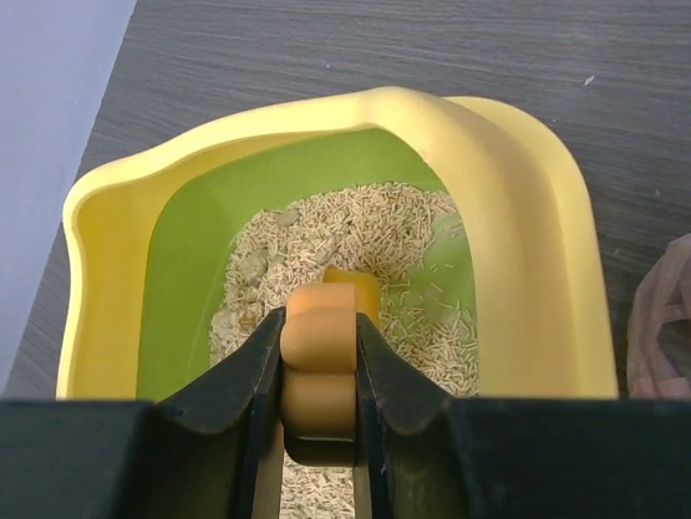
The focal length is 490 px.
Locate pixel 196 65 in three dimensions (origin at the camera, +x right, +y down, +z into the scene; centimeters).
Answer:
(-14.0, -18.2, 45.3)

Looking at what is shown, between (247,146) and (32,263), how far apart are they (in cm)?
48.8

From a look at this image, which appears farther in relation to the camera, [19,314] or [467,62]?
[19,314]

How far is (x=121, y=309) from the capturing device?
0.299 m

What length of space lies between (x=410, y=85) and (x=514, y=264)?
22.0 cm

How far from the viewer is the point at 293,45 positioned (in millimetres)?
398

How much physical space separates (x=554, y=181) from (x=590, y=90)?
114mm

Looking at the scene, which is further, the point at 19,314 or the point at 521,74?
the point at 19,314

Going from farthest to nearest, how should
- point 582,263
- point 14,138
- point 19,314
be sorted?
point 19,314, point 14,138, point 582,263

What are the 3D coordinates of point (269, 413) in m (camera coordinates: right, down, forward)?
(-0.015, 0.030, 0.093)

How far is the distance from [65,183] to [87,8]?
201 mm

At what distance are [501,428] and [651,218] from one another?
272 millimetres

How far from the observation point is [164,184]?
0.298m

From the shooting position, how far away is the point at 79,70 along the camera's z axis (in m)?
0.550

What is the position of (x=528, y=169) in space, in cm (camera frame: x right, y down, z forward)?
(6.9, -3.4, 18.7)

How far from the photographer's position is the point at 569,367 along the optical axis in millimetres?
190

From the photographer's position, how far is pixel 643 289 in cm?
24.1

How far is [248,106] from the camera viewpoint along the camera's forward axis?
1.354 ft

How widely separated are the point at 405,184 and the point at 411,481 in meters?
0.271

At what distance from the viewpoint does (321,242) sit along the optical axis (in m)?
0.327

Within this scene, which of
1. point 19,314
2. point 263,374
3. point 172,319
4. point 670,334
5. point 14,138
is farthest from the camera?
point 19,314

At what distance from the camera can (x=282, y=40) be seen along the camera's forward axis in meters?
0.405

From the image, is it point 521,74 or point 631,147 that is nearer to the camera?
point 631,147
